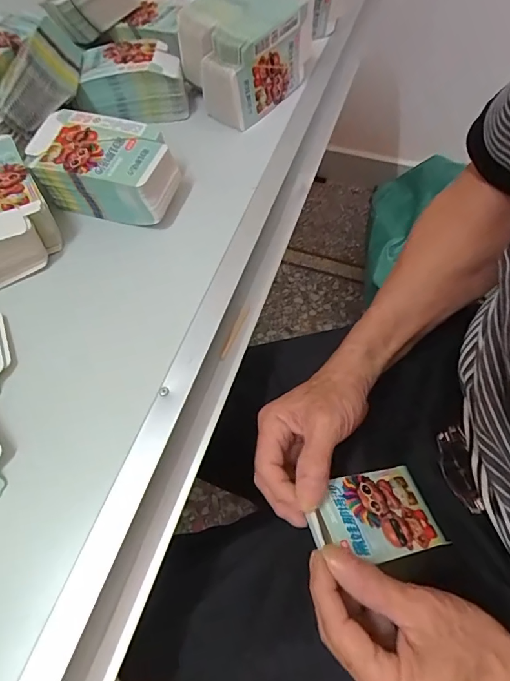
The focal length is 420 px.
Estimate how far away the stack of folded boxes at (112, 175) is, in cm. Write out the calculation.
Edges: (25, 149), (179, 182)
Real span ~ 16.4 cm
Span in pixels = sqrt((179 - 25)**2 + (182 - 149)**2) = 157 px
Distance from the camera = focal length * real span / span in pixels = 420 * 16.4 / 157 = 43.9 cm
